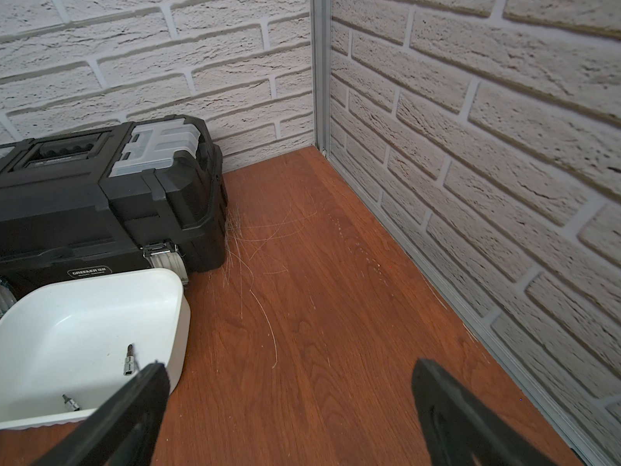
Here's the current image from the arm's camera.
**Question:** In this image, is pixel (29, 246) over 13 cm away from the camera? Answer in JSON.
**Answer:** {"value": true}

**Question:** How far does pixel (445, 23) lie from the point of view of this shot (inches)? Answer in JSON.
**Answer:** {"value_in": 11.8}

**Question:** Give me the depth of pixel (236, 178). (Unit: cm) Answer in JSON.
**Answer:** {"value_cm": 59.0}

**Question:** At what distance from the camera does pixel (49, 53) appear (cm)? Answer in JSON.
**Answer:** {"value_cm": 39.2}

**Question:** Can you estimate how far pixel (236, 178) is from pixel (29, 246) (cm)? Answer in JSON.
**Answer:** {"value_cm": 36.1}

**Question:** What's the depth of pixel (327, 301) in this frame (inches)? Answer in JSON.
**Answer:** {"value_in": 15.3}

